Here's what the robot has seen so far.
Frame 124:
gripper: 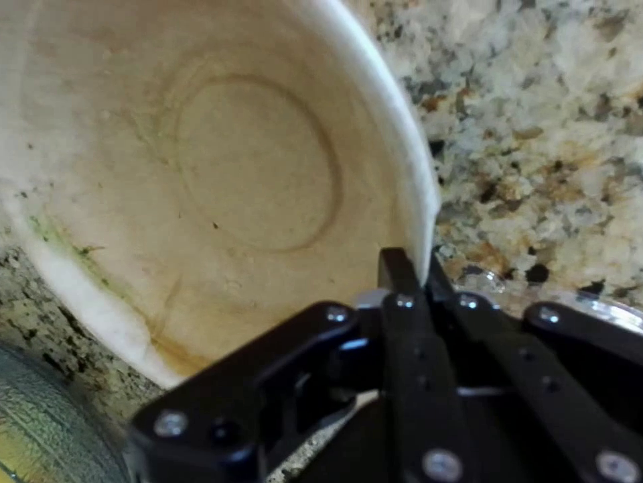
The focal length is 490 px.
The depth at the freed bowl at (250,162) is 23.0 centimetres.
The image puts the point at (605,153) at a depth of 18.5 centimetres.
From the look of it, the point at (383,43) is 19.3 centimetres from the camera.
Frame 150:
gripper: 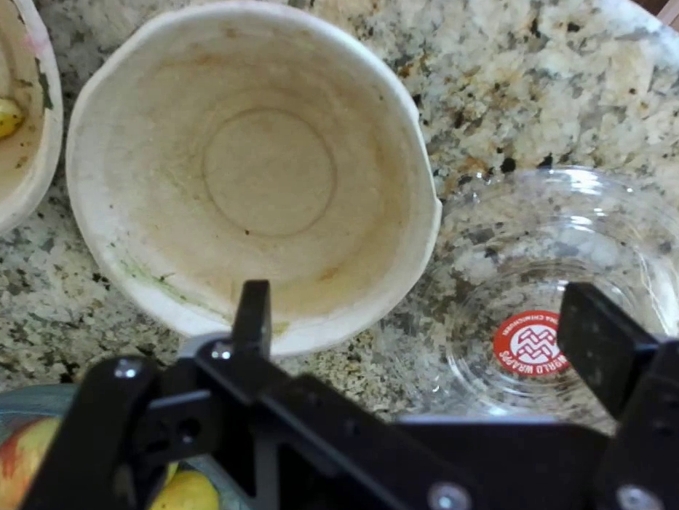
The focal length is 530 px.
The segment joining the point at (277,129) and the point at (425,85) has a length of 9.5 centimetres.
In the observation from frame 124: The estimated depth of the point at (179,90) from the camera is 22.1 centimetres.
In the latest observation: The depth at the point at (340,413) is 8.9 centimetres.
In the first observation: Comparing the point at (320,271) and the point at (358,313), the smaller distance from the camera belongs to the point at (358,313).
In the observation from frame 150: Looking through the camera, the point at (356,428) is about 8.6 centimetres away.
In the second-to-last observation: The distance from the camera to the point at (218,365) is 10.2 centimetres.
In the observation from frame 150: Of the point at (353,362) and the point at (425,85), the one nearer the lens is the point at (425,85).
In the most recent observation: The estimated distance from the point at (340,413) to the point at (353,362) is 33.4 centimetres.
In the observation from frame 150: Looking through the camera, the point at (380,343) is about 40.7 centimetres away.
